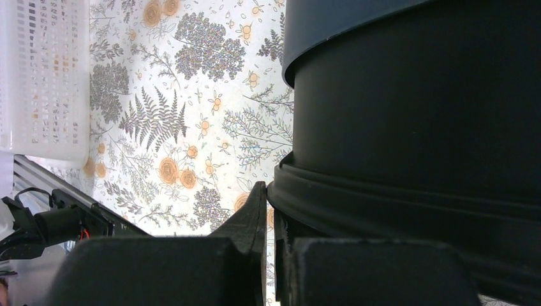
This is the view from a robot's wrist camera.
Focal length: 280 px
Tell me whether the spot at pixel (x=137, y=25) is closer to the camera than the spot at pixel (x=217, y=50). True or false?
False
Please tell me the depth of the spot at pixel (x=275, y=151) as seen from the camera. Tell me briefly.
It's roughly 33 cm from the lens.
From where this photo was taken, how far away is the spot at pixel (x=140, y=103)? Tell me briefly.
I'd estimate 44 cm.
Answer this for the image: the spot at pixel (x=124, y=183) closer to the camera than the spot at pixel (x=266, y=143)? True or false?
False
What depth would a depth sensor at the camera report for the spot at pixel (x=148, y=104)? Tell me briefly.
The camera is 43 cm from the spot at pixel (x=148, y=104).
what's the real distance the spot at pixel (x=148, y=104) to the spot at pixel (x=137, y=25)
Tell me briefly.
Approximately 13 cm.
